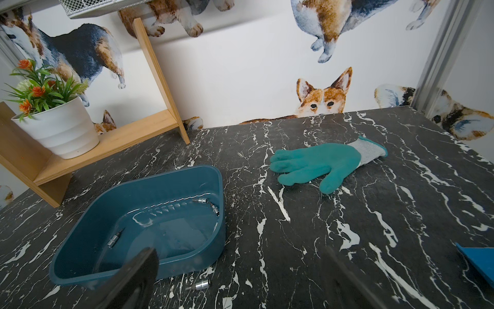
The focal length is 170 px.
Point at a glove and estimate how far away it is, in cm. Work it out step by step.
Pixel: (337, 159)
Opposite edges: (278, 176), (372, 160)
Apparent size = √((372 − 278)² + (176 − 160)²) = 95 px
Real size ≈ 18.8 cm
Distance from the camera = focal length × real size / apparent size = 170 × 18.8 / 95 = 33.6 cm
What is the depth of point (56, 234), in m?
0.366
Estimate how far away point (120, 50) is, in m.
0.543
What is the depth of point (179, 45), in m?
0.507
